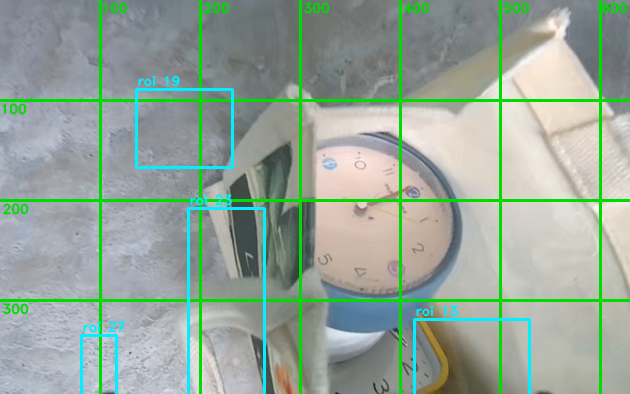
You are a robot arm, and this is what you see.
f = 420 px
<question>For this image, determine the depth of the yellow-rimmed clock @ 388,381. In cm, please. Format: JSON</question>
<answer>{"result_cm": 29.6}</answer>
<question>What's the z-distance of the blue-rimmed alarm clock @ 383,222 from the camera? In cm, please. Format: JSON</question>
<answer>{"result_cm": 25.0}</answer>
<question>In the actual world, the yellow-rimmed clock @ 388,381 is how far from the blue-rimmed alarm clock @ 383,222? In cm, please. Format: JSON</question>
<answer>{"result_cm": 11.6}</answer>
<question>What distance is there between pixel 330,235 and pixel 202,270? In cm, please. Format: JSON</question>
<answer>{"result_cm": 16.1}</answer>
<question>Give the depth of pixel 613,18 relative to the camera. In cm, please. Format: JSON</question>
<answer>{"result_cm": 56.9}</answer>
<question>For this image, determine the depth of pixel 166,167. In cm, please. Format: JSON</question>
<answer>{"result_cm": 35.8}</answer>
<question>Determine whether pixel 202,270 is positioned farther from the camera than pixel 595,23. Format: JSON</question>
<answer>{"result": false}</answer>
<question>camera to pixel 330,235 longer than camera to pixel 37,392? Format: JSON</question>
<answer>{"result": false}</answer>
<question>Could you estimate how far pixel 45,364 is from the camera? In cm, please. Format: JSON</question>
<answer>{"result_cm": 31.8}</answer>
